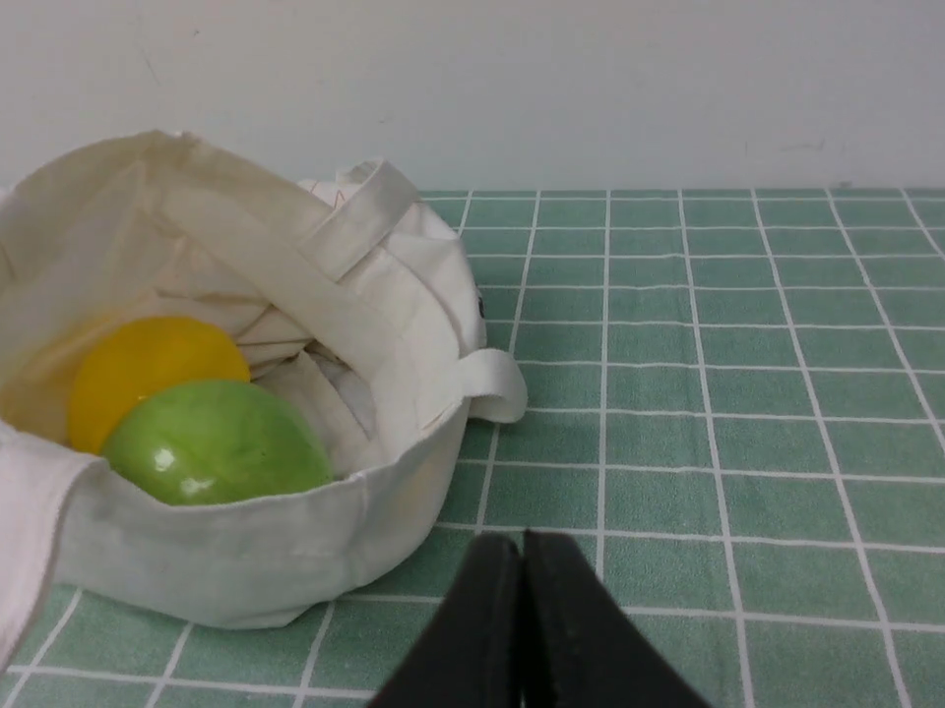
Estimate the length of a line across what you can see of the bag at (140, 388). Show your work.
Actual size ≈ 17.1 cm
Opposite edges: (77, 150), (204, 624)
Apparent size = √((204 - 77)² + (624 - 150)²) = 491 px
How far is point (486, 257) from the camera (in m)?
0.492
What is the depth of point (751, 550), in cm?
31.9
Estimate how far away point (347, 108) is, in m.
0.549
